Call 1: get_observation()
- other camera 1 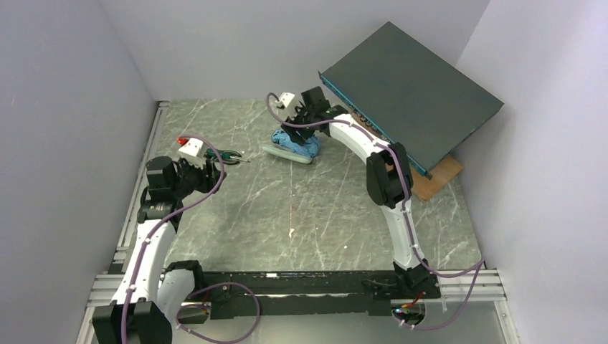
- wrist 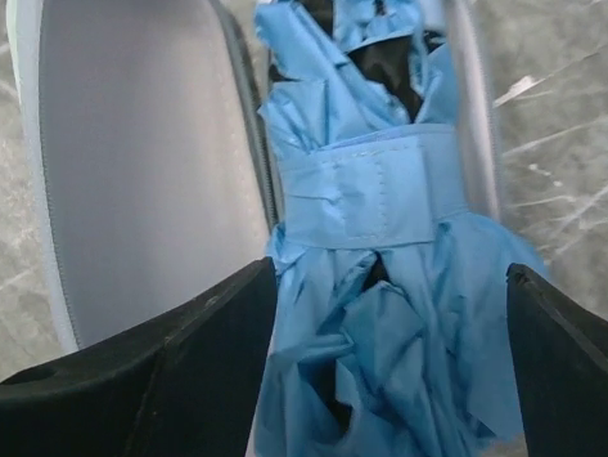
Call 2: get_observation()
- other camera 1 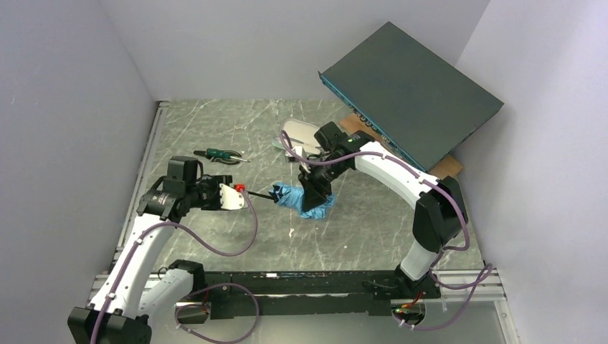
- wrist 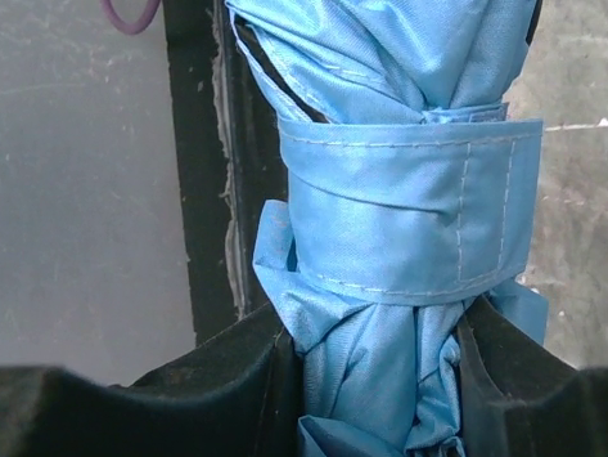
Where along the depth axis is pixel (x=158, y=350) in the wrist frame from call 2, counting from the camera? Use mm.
465 mm
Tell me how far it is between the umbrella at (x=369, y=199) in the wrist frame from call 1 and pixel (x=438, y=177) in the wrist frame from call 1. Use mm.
22 mm
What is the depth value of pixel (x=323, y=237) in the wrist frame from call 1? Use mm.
170 mm
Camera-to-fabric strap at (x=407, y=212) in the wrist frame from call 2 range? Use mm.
89 mm
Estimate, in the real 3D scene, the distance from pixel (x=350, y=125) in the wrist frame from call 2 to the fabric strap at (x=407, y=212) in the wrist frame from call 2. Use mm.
17 mm
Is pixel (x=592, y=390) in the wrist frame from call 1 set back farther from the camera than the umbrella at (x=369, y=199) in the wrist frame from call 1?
No
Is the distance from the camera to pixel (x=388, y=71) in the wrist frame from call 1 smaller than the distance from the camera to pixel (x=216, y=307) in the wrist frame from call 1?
No
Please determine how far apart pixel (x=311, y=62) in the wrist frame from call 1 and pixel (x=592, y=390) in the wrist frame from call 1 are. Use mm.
124 mm
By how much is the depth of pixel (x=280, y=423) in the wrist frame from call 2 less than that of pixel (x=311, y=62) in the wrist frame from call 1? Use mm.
84 mm
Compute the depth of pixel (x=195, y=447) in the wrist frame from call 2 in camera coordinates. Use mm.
56 mm
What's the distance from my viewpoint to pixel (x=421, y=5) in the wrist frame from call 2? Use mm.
86 mm
